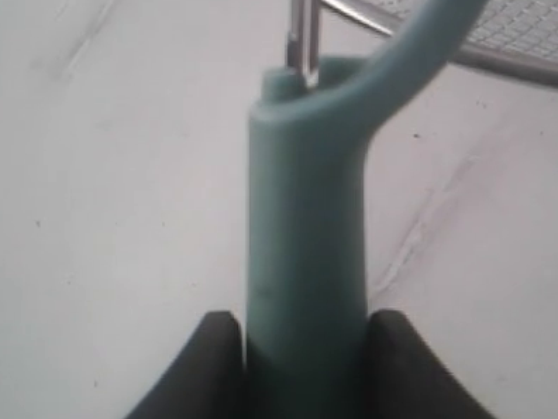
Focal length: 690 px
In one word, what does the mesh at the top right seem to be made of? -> Metal
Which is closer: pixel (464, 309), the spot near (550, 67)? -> The spot near (550, 67)
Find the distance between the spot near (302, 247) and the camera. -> 10.5 centimetres
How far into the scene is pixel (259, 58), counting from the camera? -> 26.9 centimetres
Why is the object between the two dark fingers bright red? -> It isn't red; it is a muted teal green.
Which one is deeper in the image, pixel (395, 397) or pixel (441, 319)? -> Pixel (441, 319)
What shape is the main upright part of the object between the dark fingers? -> Roughly a cylinder
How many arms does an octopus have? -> An octopus has eight arms.
